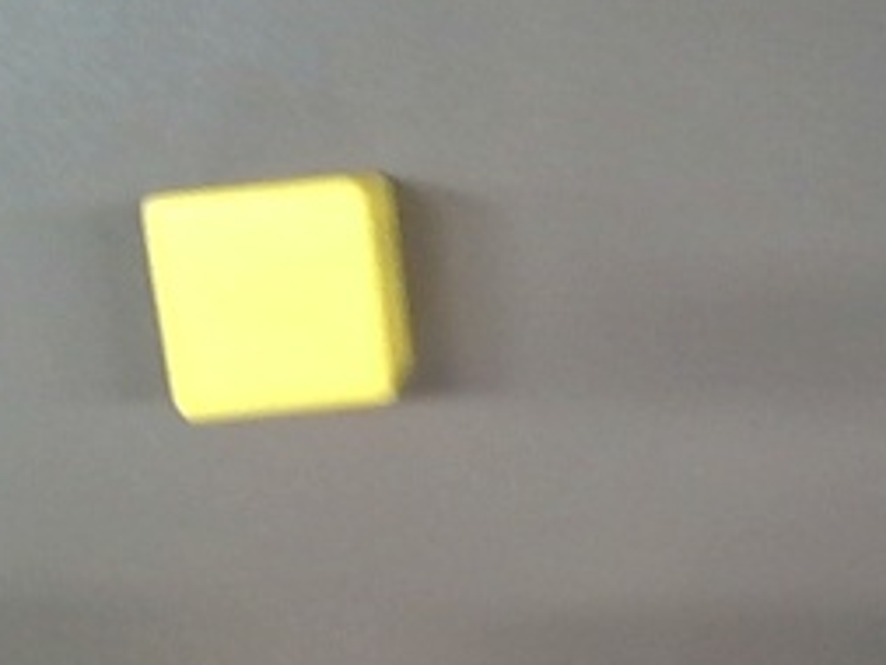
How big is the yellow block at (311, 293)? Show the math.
Actual size ~ 5.2 cm
Edge pixels: (159, 311), (399, 284)
Apparent size = sqrt((399 - 159)**2 + (311 - 284)**2) = 242 px
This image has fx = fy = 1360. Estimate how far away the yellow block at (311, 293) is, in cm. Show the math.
Distance from the camera = focal length * actual size / apparent size = 1360 * 5.2 / 242 = 29.2 cm
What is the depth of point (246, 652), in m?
0.372
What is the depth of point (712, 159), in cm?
34.1
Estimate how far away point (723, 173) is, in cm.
34.2
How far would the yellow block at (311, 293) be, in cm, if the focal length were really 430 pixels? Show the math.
Distance from the camera = focal length * actual size / apparent size = 430 * 5.2 / 242 = 9.2 cm
